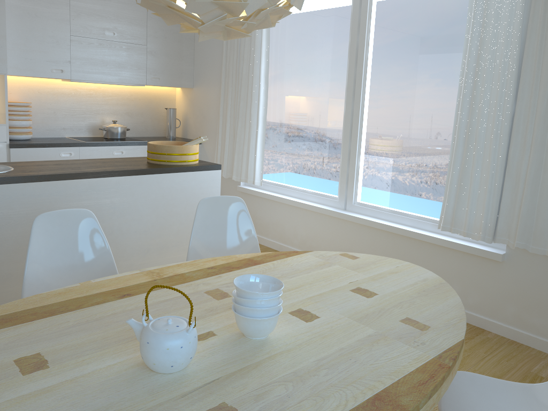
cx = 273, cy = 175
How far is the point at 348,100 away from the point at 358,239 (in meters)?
1.16

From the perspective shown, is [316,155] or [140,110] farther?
[140,110]

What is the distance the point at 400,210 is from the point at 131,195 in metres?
2.01

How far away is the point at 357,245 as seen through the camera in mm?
3914

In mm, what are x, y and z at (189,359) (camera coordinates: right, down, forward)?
(-214, 465, 1196)

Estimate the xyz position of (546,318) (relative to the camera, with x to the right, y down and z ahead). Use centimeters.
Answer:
(166, 87, 288)

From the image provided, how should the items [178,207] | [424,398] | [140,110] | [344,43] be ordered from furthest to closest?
[140,110]
[344,43]
[178,207]
[424,398]

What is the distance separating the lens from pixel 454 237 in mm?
3342

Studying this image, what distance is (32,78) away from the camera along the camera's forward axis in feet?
15.6

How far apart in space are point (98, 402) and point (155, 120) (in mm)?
4913

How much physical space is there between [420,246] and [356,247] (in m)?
0.60

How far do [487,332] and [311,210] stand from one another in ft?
5.53

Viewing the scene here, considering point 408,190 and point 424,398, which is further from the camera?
point 408,190

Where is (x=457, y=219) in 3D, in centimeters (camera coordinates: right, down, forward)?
(121, 29, 313)

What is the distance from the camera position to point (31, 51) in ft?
14.3

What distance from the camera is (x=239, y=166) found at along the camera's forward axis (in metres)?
4.81

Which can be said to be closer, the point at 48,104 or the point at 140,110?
the point at 48,104

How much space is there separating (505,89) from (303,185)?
2039 mm

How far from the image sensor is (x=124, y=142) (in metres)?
4.87

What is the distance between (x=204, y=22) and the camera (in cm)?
126

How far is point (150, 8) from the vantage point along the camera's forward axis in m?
1.28

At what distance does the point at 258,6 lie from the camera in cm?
122

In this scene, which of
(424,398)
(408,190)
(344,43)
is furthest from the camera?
(344,43)
